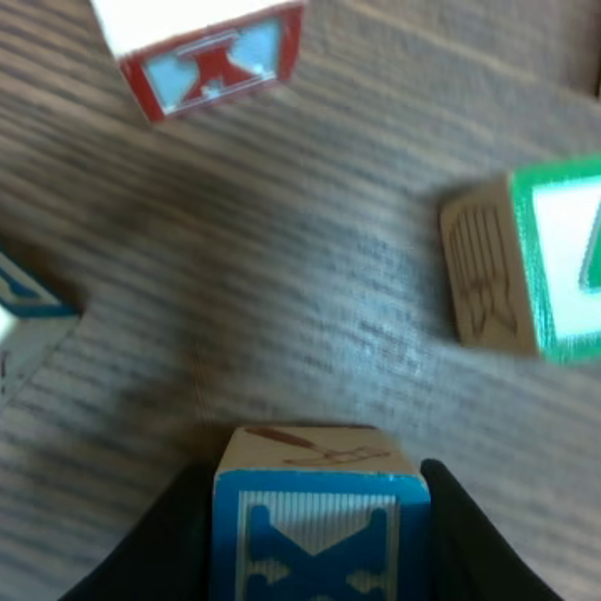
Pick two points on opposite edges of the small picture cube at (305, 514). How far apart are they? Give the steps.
Actual size ≈ 3.0 cm
Endpoints: (214, 514), (429, 514)
Apparent size = 429 − 214 = 215 px
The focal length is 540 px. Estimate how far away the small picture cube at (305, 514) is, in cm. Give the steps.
Depth = focal length × actual size ÷ apparent size = 540 × 3.0 ÷ 215 = 7.5 cm
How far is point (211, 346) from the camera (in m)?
0.11
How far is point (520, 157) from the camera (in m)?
0.11
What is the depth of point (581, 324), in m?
0.08
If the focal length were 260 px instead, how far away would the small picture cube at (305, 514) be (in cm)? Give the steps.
Depth = focal length × actual size ÷ apparent size = 260 × 3.0 ÷ 215 = 3.6 cm
